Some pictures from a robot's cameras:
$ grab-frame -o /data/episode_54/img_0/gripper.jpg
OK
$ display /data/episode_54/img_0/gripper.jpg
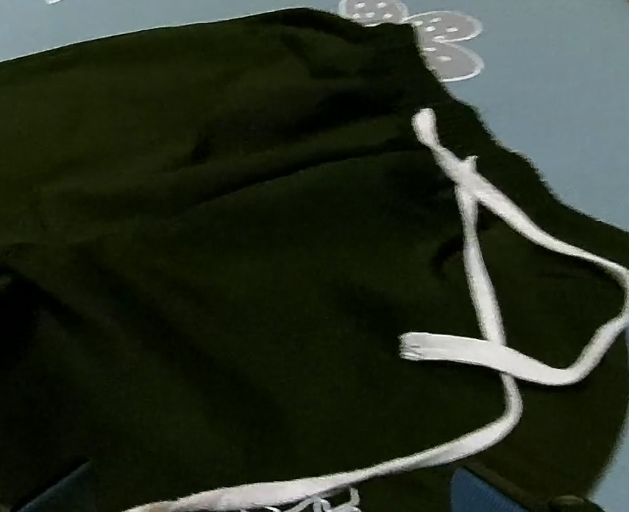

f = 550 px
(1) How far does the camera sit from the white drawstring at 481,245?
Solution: 9.4 in.
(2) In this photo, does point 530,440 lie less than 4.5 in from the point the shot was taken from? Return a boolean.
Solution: False
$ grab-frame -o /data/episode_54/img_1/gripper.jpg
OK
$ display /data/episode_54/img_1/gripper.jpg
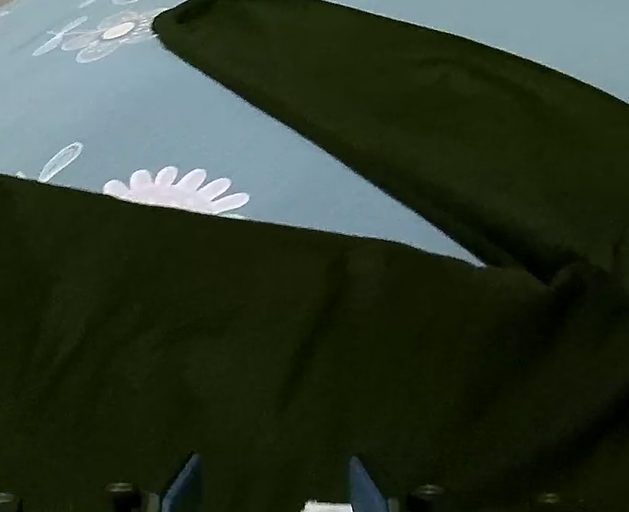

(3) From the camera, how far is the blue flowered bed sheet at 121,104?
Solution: 21.1 in.
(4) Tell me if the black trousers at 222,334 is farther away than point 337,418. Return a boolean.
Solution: True
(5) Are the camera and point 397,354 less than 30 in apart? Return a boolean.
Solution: True
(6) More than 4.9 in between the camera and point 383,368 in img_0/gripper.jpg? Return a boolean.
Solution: True
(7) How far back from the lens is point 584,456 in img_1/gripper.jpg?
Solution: 8.6 in.
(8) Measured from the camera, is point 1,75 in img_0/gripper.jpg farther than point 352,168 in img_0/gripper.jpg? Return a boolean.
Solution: True
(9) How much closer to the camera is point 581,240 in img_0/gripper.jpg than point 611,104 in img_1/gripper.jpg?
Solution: 7.0 in.
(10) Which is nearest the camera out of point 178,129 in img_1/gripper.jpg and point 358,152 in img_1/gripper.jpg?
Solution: Point 358,152 in img_1/gripper.jpg.
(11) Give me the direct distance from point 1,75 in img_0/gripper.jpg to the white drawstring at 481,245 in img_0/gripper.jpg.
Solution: 15.2 in.
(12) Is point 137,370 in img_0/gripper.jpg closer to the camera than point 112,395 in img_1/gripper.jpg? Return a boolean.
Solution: True
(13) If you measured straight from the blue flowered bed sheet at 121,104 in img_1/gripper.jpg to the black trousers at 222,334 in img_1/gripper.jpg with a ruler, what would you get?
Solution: 13.8 in.
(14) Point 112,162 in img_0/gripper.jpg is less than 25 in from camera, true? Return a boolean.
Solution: True
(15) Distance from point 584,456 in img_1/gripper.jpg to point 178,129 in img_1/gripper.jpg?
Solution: 16.2 in.
